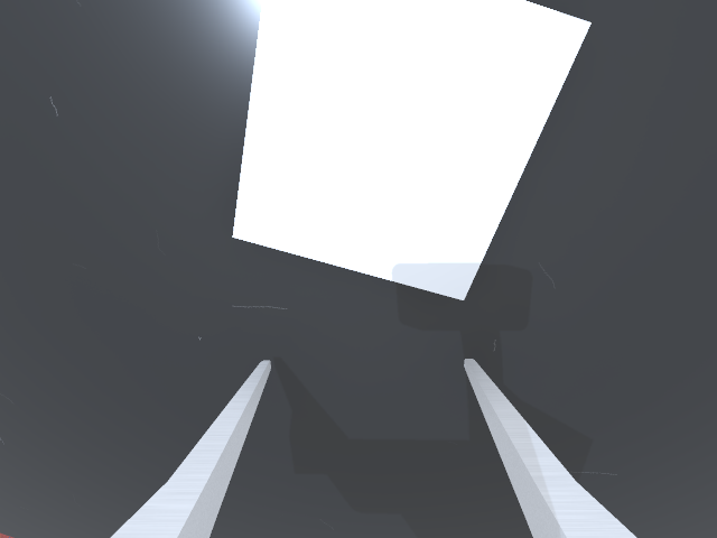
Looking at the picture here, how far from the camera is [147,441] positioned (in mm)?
164

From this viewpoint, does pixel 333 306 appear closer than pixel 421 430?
Yes

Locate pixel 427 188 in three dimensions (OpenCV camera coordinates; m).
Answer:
(0.023, -0.026, 0.101)

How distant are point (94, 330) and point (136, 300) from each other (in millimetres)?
28

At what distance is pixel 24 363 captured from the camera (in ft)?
0.486

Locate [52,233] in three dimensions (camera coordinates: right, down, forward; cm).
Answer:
(-12.3, -1.4, 12.3)

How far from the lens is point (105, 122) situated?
106 mm

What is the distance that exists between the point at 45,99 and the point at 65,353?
0.362 feet

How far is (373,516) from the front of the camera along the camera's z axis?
0.586 feet

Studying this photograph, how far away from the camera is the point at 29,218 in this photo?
121 mm

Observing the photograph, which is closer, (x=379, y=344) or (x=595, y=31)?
(x=595, y=31)

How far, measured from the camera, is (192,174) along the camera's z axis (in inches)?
4.39

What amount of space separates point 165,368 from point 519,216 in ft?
0.549

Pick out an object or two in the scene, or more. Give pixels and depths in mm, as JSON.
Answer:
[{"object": "tile", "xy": [397, 129], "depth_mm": 95}]

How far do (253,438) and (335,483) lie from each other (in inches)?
2.07

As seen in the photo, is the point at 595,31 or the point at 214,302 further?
the point at 214,302

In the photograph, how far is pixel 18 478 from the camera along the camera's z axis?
7.11 inches

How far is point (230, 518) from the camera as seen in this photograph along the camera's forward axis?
0.609ft
